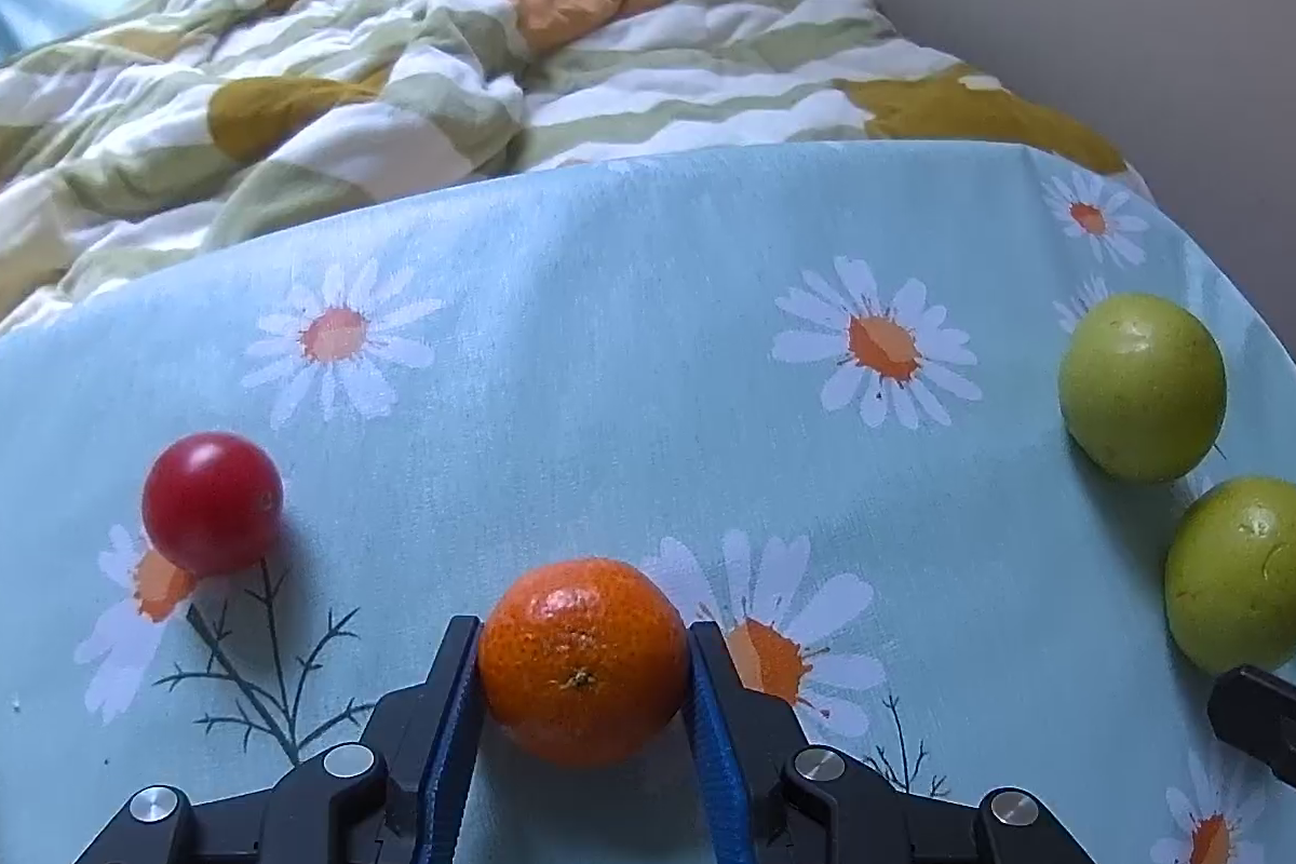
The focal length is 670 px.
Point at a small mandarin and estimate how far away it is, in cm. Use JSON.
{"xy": [581, 660], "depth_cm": 10.2}
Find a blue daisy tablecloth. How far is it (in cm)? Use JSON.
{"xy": [591, 370], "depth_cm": 16.0}
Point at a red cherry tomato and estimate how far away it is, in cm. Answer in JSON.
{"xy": [213, 502], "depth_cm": 11.8}
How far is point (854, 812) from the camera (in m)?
0.07
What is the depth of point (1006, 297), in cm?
18.0
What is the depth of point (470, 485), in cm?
14.6
